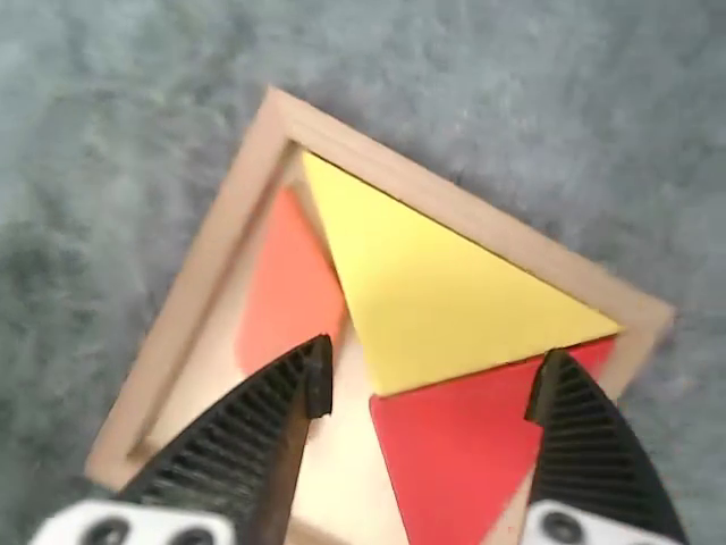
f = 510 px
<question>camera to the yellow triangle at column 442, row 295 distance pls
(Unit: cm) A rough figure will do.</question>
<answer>14cm</answer>
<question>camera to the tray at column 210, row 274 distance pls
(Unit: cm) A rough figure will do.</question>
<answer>14cm</answer>
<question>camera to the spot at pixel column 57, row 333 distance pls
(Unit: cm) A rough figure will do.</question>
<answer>15cm</answer>
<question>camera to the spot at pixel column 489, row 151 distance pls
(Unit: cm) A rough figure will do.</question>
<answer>14cm</answer>
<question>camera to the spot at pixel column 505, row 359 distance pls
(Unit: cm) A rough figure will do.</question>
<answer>14cm</answer>
